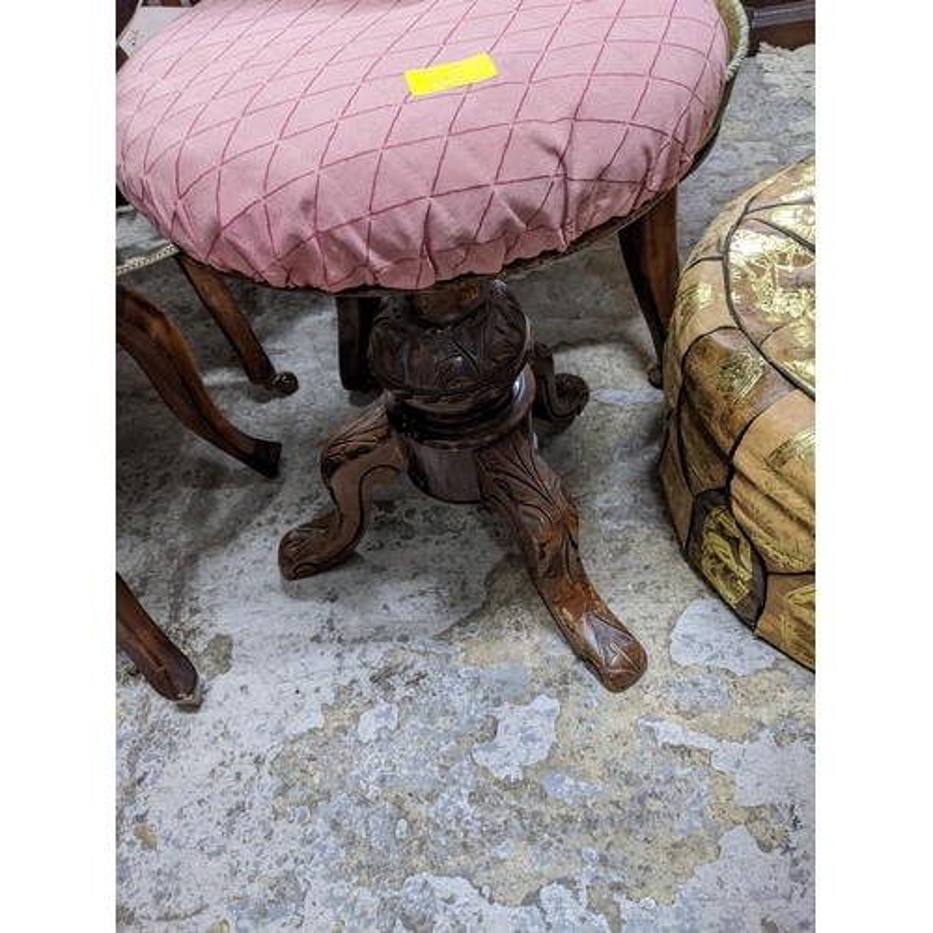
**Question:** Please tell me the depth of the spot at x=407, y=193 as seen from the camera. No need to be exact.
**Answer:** Somewhere near 69 cm.

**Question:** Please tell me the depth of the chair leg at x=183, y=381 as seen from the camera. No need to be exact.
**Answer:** Somewhere near 106 cm.

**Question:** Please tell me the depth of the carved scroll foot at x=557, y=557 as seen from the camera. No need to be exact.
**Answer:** Somewhere near 97 cm.

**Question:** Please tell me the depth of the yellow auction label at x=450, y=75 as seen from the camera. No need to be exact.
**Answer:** Somewhere near 71 cm.

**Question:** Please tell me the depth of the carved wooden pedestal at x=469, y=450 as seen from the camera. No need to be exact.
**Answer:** Somewhere near 95 cm.

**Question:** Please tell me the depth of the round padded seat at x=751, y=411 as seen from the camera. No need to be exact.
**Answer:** Somewhere near 89 cm.

